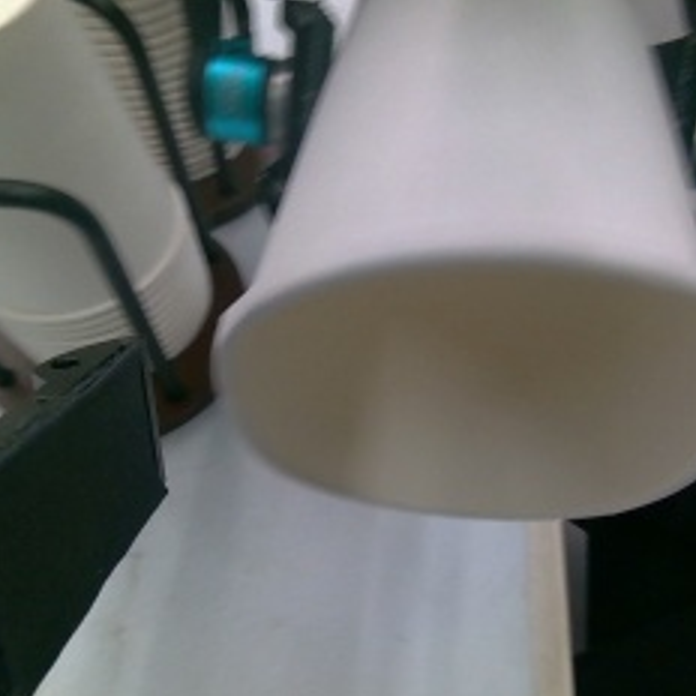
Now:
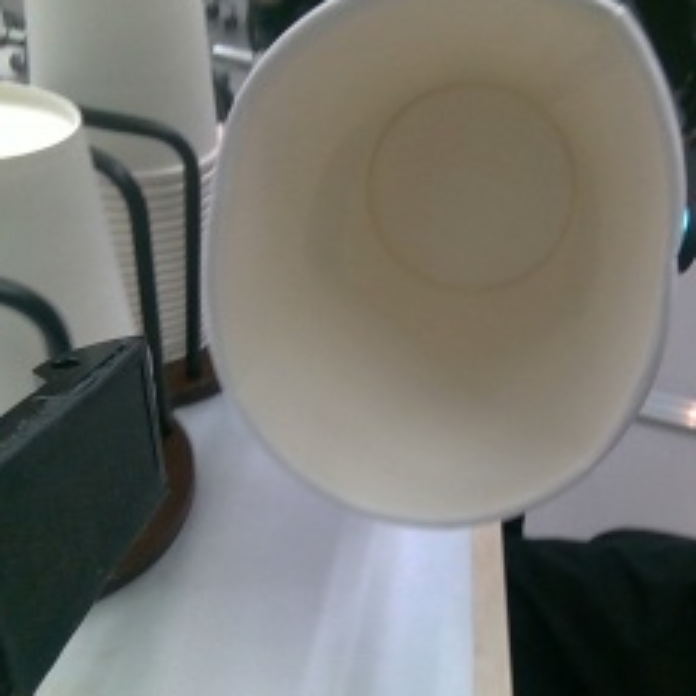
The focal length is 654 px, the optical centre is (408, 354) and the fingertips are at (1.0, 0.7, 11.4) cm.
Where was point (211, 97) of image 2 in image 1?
out of view
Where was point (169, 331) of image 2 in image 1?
[191, 150]
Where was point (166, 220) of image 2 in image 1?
[162, 33]
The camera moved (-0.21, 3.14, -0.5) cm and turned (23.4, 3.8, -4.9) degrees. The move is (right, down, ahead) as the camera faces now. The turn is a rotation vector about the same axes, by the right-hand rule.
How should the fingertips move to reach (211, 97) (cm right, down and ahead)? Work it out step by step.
In image 1: out of view, so can't triangulate
Depth by eye ~ 26.4 cm
Right of the camera = (x - centre x) * depth / focal length = (211 - 408) * 26.4 / 654 = -8.0 cm
Down from the camera = (y - centre y) * depth / focal length = (97 - 354) * 26.4 / 654 = -10.4 cm
Offset = (right, down, depth) - fingertips = (-8.0, -10.4, 26.4) - (1.0, 0.7, 11.4) = (-9.0, -11.1, 15.0) cm
If I closed now, would that point be between the fingertips? no
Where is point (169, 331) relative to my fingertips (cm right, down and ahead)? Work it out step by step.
In image 1: (191, 150)
Lens distortion: small
With the camera's turn undone = (191, 150) rotated by (-23.4, -3.8, 4.9) degrees = (159, 403)
Parallax in y = 403 - 331 = 72 px
Pixels from centre = 403 - 354 = 49 px
Depth = (focal length * move down - pixels from centre * move ahead) / parallax = (654 * 3.14 - 49 * (-0.5)) / 72 = (2053.56 - (-24.5)) / 72 = 2078.06 / 72 = 28.9 cm
Right of the camera = (x - centre x) * depth / focal length = (169 - 408) * 28.9 / 654 = -10.6 cm
Down from the camera = (y - centre y) * depth / focal length = (331 - 354) * 28.9 / 654 = -1.0 cm
Offset = (right, down, depth) - fingertips = (-10.6, -1.0, 28.9) - (1.0, 0.7, 11.4) = (-11.6, -1.7, 17.5) cm
If I closed now, would that point be between the fingertips? no
